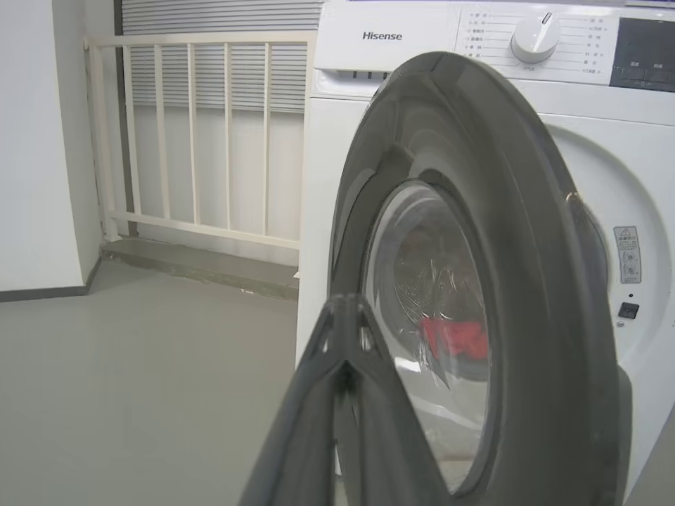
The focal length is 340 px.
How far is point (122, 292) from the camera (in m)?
1.507
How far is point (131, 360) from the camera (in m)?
1.048
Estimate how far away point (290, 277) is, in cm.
159.8
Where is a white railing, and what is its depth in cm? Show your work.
Pixel: (224, 39)
Edges: (200, 33), (200, 233)
Size in the image = 233 - 33 = 200 px
Real size ≈ 86.5 cm
Distance from the camera = focal length × real size / size in the image = 340 × 86.5 / 200 = 147.1 cm
